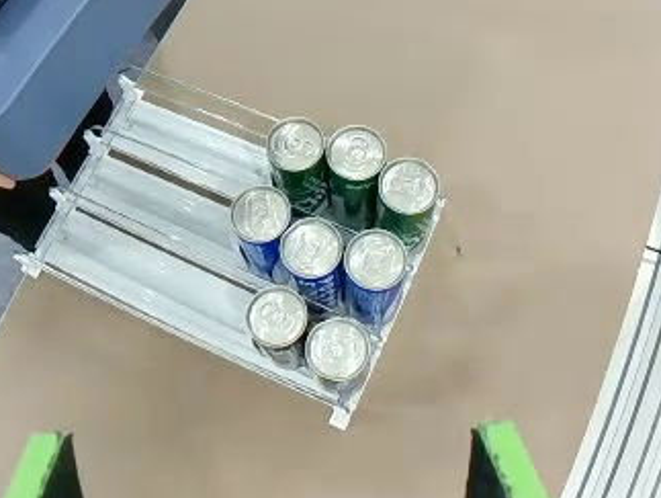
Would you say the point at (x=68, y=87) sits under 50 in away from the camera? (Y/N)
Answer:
Y
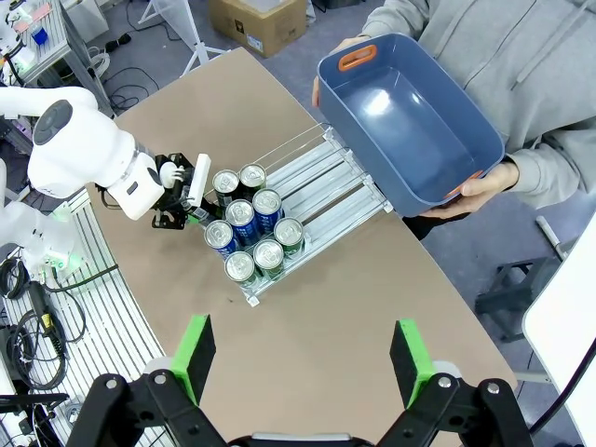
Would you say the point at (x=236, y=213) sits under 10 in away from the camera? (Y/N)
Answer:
N
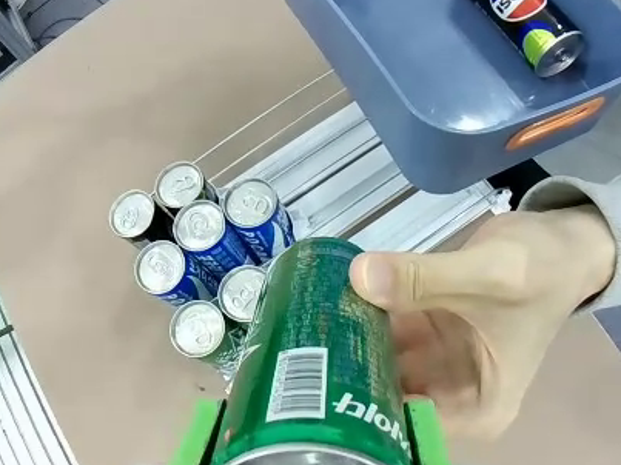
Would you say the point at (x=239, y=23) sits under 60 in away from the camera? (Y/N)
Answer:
Y
